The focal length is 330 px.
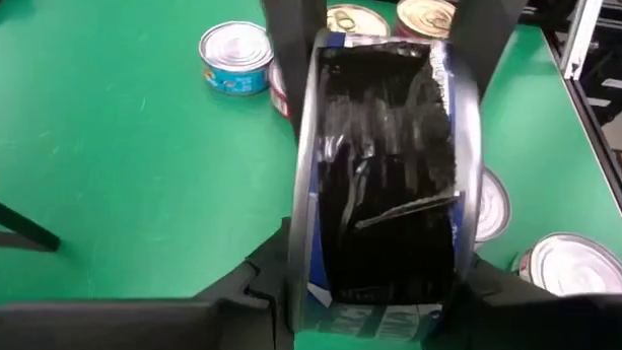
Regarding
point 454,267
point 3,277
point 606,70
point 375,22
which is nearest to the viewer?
point 454,267

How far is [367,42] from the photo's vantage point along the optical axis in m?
0.076

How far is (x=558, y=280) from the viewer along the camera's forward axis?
0.810 ft

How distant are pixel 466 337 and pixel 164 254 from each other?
0.255 m

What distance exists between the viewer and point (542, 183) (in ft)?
1.106

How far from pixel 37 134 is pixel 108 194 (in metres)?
0.104

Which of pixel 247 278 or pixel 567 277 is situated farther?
pixel 567 277

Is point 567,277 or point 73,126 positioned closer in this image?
point 567,277

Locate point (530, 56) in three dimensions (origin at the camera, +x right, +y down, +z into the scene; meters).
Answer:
(0.309, -0.167, 0.453)

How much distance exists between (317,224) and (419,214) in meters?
0.020

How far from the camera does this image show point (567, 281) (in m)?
0.247

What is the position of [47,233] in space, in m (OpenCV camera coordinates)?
(-0.191, 0.043, 0.239)

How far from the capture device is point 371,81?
0.233 ft

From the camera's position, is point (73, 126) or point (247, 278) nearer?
point (247, 278)

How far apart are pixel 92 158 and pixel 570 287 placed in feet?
1.378

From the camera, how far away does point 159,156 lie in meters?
0.314

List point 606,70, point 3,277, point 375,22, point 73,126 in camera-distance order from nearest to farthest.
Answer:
point 3,277, point 73,126, point 375,22, point 606,70

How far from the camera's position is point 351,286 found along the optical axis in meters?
0.066

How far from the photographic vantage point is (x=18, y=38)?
1.257 feet

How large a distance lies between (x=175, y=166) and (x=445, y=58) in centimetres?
28.7

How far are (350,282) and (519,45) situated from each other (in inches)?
21.11

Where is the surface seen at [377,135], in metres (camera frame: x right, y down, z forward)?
(0.014, -0.008, 0.066)

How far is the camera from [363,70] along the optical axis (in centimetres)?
7.2
